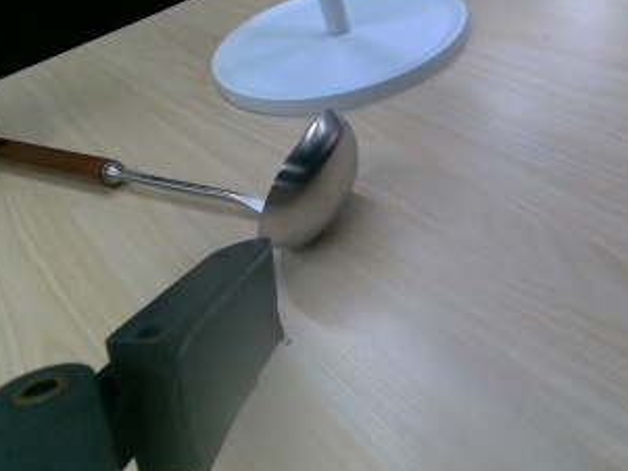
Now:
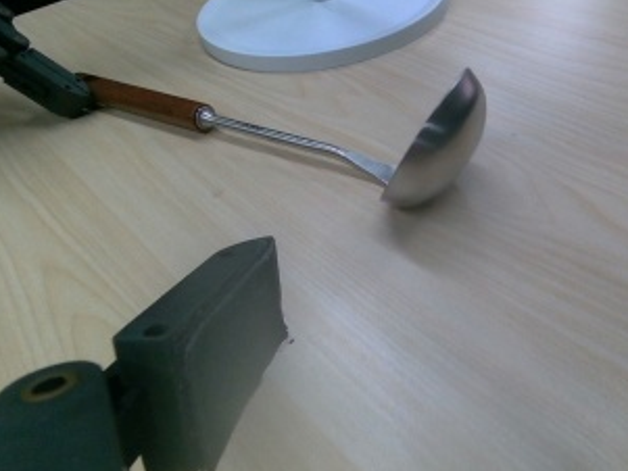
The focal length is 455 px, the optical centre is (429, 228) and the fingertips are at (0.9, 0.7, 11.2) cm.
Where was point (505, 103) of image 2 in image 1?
[530, 146]
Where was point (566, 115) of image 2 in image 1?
[598, 160]
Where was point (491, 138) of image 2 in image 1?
[515, 190]
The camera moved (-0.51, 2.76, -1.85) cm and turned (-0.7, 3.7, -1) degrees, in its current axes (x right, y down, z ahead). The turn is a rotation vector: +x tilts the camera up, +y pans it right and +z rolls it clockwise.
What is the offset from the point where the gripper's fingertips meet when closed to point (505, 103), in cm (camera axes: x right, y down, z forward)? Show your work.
Match in image 1: (530, 146)
Lens distortion: small
Without the rotation = (530, 146) rotated by (0.7, -3.7, 1) degrees = (501, 143)
Parallax in y = 143 - 103 = 40 px
Pixels from centre = 143 - 228 = -85 px
Depth = (focal length * move down - pixels from centre * move ahead) / parallax = (455 * 2.76 - (-85) * (-1.85)) / 40 = (1255.8 - 157.25) / 40 = 1098.55 / 40 = 27.5 cm
Right of the camera = (x - centre x) * depth / focal length = (505 - 429) * 27.5 / 455 = 4.6 cm
Down from the camera = (y - centre y) * depth / focal length = (103 - 228) * 27.5 / 455 = -7.6 cm
From the fingertips = (right, down, depth) - fingertips = (4.6, -7.6, 27.5) - (0.9, 0.7, 11.2) = (3.7, -8.3, 16.3) cm
Would the fingertips close on that exact spot? no
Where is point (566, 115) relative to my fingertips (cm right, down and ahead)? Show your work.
Match in image 1: (598, 160)
Lens distortion: small
Without the rotation = (598, 160) rotated by (0.7, -3.7, 1) degrees = (567, 158)
Parallax in y = 158 - 115 = 43 px
Pixels from centre = 158 - 228 = -70 px
Depth = (focal length * move down - pixels from centre * move ahead) / parallax = (455 * 2.76 - (-70) * (-1.85)) / 43 = (1255.8 - 129.5) / 43 = 1126.3 / 43 = 26.2 cm
Right of the camera = (x - centre x) * depth / focal length = (566 - 429) * 26.2 / 455 = 7.9 cm
Down from the camera = (y - centre y) * depth / focal length = (115 - 228) * 26.2 / 455 = -6.5 cm
From the fingertips = (right, down, depth) - fingertips = (7.9, -6.5, 26.2) - (0.9, 0.7, 11.2) = (7.0, -7.2, 15.0) cm
Would the fingertips close on that exact spot? no
